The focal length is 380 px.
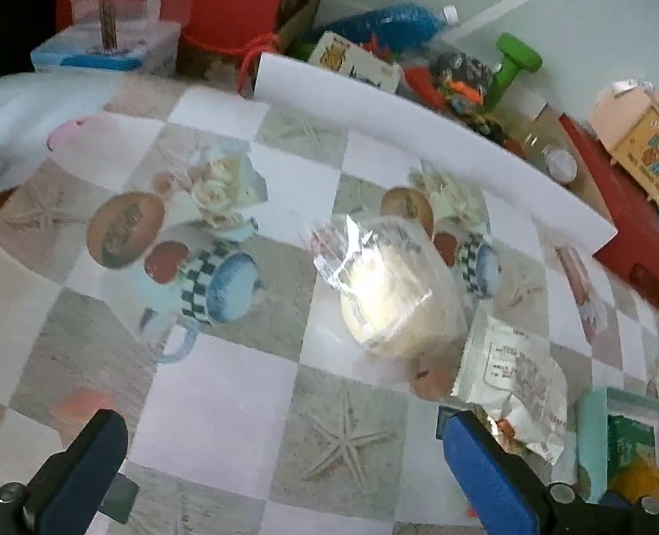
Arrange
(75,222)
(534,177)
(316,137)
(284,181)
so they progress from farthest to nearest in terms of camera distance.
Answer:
(534,177) > (316,137) > (284,181) > (75,222)

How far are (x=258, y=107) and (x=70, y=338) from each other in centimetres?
20.2

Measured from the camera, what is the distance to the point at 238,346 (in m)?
0.169

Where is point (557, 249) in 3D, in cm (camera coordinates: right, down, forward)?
(21.1, -2.2, 30.2)

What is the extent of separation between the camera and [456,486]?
16.5cm

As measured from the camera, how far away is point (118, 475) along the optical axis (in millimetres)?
118

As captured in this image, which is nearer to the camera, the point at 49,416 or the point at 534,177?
the point at 49,416

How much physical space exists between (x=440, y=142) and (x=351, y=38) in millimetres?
253

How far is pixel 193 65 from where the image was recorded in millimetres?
384

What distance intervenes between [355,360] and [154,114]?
0.683 ft

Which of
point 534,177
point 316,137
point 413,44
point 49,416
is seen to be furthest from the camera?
point 413,44

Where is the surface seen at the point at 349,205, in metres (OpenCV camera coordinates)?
(0.013, -0.039, 0.236)

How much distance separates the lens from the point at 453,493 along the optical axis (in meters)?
0.162

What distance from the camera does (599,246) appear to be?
1.161 feet

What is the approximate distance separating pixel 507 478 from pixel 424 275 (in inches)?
4.28

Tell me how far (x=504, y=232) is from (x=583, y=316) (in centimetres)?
10.6

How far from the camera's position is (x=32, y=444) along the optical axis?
0.355 feet

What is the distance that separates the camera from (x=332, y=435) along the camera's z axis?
0.526 feet

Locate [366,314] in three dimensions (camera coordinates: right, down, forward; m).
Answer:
(0.016, 0.020, 0.161)

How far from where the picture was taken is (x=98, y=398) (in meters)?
0.132

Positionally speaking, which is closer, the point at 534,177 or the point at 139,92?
the point at 139,92

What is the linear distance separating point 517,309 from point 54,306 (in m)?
0.287

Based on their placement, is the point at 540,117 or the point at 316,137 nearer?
the point at 316,137
